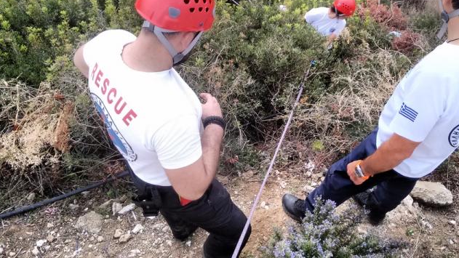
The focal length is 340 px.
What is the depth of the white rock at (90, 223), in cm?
271.7
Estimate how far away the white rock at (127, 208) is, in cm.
282.6
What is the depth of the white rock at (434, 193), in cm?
299.4
